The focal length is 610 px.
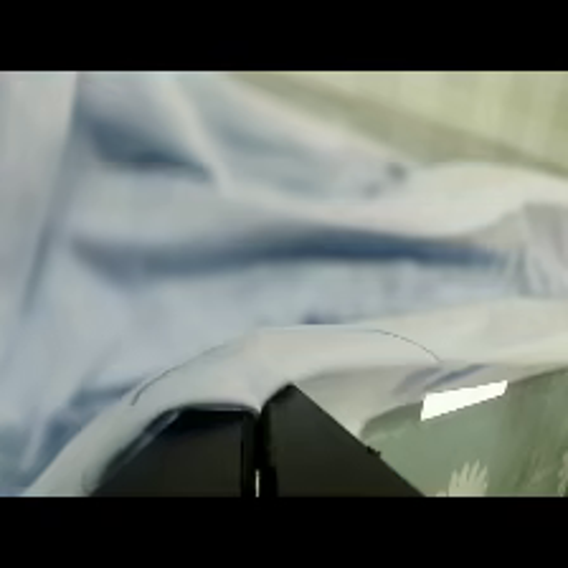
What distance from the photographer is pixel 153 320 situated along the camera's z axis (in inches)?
10.06

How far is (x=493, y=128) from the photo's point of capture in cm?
39.3

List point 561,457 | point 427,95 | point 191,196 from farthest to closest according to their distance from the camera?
point 561,457, point 427,95, point 191,196

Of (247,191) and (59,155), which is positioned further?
(247,191)

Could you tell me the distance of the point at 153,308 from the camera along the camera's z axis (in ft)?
0.833

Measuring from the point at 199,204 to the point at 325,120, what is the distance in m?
0.081

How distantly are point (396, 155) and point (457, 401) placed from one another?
222 millimetres

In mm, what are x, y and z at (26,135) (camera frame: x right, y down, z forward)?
(-79, -52, 201)

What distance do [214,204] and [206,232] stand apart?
1.2 centimetres

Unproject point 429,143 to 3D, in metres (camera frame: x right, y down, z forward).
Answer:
(0.096, -0.088, 0.354)

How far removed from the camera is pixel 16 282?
212mm

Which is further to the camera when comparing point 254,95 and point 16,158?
point 254,95

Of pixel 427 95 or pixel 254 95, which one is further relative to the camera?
pixel 427 95

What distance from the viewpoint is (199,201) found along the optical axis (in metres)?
0.255

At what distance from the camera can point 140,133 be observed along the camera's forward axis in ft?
0.753

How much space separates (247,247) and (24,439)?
12.3 centimetres

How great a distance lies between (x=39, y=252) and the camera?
0.215m

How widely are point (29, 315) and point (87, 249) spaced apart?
32 mm

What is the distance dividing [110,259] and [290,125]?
0.105 m

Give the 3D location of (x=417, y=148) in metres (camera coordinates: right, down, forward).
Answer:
(0.087, -0.083, 0.346)

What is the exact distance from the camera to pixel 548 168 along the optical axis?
460mm

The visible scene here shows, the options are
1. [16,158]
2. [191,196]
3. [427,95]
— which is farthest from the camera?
[427,95]

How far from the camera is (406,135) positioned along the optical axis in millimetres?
337
